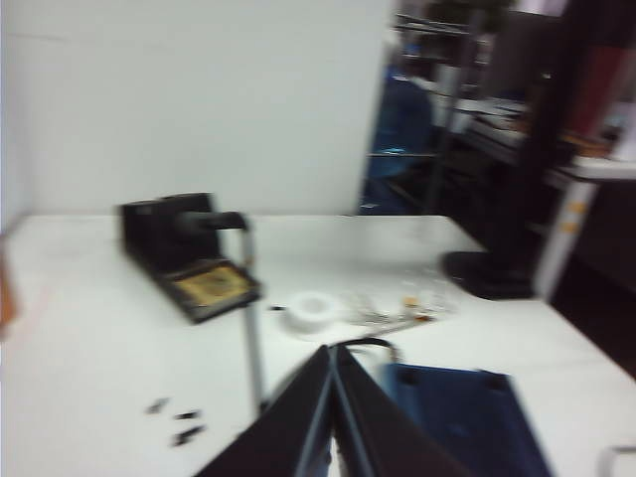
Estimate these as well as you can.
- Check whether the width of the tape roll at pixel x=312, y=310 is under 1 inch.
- No
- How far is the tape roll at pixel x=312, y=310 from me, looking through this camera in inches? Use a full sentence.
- In camera coordinates, the tape roll at pixel x=312, y=310 has a depth of 16.0 inches.
